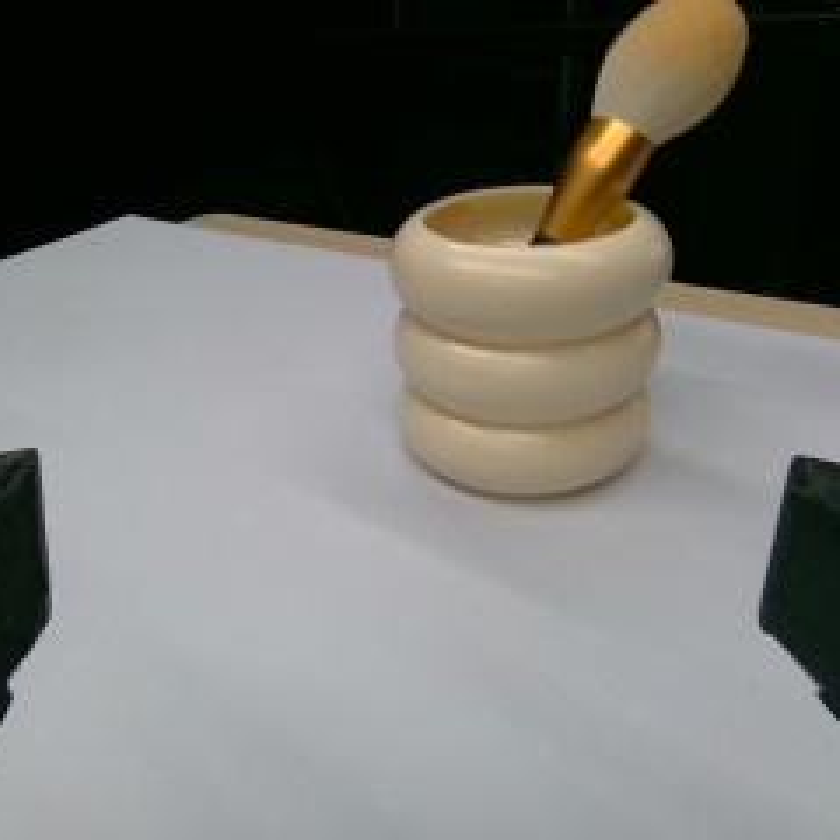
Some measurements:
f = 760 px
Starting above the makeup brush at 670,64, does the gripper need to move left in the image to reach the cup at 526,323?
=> yes
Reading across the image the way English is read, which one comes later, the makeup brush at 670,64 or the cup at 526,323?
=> the makeup brush
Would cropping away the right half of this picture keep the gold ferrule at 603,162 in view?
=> no
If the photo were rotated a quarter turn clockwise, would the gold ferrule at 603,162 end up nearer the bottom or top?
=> bottom
